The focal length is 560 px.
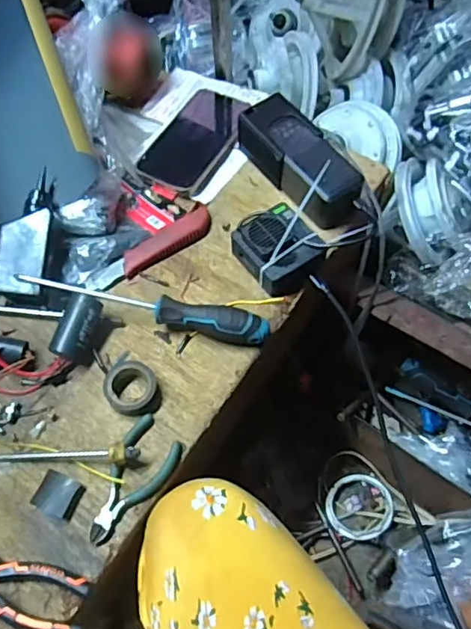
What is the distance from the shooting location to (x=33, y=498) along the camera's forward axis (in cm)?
48.0

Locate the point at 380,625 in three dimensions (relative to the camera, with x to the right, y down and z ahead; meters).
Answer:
(0.189, 0.406, 0.701)

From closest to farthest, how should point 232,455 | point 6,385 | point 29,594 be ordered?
point 29,594 → point 6,385 → point 232,455

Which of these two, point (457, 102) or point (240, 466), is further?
point (240, 466)

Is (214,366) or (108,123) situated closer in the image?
(214,366)

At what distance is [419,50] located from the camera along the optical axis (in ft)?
2.527

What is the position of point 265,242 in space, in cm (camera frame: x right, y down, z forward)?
(2.9, -7.0, 56.8)

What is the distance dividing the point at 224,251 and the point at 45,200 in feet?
0.652

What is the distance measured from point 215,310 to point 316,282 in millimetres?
114

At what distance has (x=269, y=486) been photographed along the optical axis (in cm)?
77.2

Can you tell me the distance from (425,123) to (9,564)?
664 millimetres

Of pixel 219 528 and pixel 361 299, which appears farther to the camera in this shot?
pixel 361 299

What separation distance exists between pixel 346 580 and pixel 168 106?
2.188ft

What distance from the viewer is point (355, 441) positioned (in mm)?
764

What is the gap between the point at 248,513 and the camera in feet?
1.533

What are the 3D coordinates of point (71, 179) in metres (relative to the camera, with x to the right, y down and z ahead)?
(-0.181, -0.147, 0.616)

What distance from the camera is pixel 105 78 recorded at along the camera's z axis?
67.1 centimetres

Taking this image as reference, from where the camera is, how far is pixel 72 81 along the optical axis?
63.4 cm

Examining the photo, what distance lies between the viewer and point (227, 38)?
0.717 m

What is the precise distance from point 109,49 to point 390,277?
44.0 cm

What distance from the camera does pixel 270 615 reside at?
41.6cm

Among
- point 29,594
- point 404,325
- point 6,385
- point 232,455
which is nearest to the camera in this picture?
point 29,594

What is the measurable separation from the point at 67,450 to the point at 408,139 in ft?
1.843
